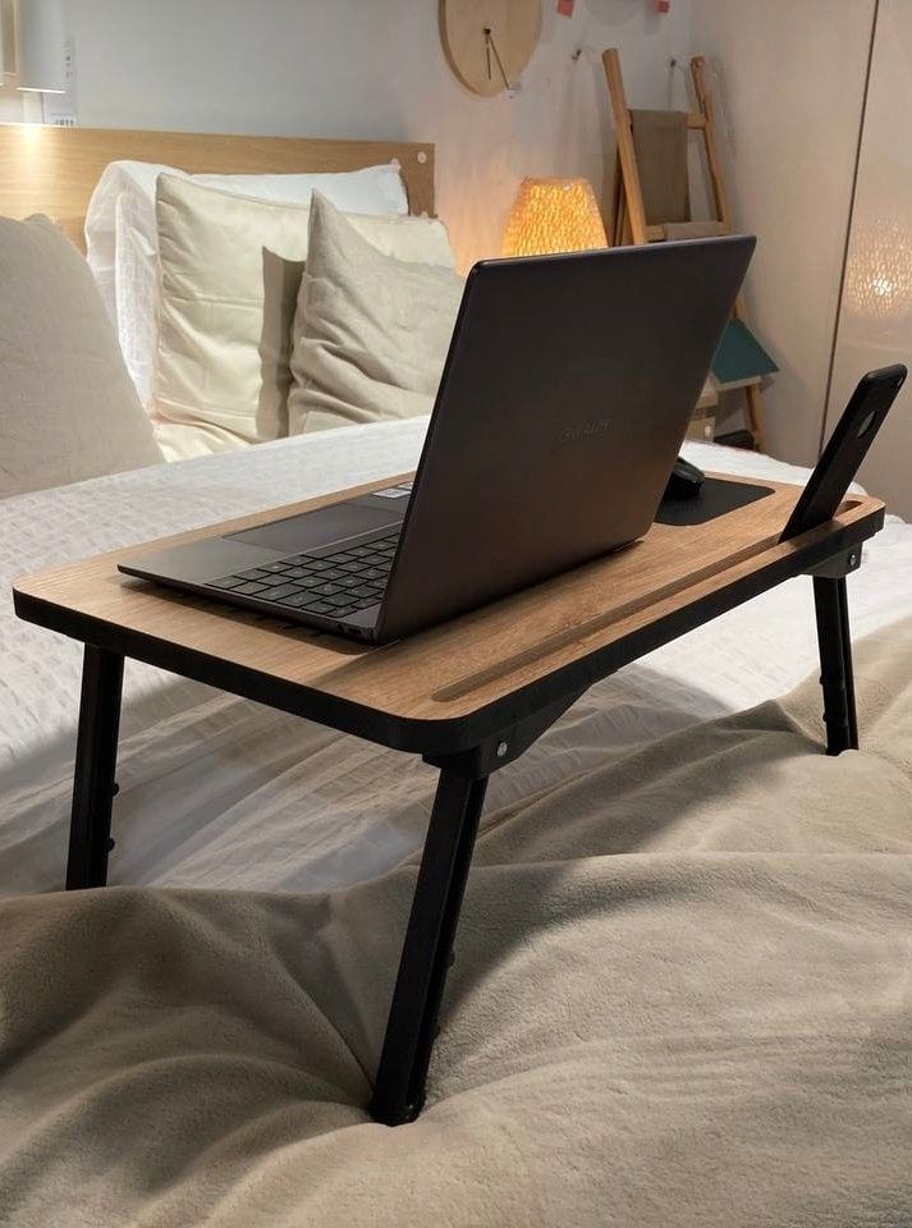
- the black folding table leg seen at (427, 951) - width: 3 centimeters
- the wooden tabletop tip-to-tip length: 59 centimeters
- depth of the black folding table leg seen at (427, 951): 130 centimeters
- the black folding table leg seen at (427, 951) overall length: 22 centimeters
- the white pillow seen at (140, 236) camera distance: 290 centimeters
